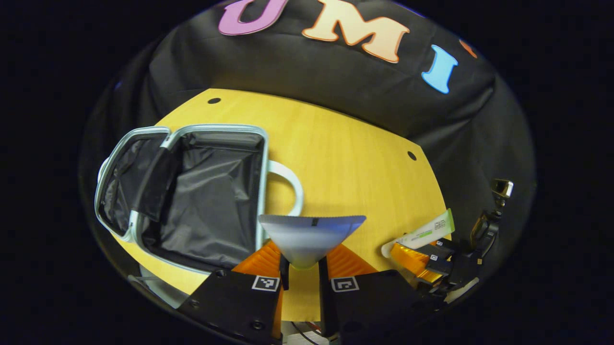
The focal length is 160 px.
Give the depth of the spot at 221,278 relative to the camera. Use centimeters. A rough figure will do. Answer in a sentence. Seen from the camera, the spot at 221,278 lies at a depth of 5 cm.
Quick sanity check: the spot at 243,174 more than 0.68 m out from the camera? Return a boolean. false
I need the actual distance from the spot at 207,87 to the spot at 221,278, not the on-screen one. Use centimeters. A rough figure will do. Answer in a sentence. From the spot at 207,87 to the spot at 221,278 it is 85 cm.
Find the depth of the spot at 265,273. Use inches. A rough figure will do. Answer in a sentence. The spot at 265,273 appears at a camera distance of 3 in.
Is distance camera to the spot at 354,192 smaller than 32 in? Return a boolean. true
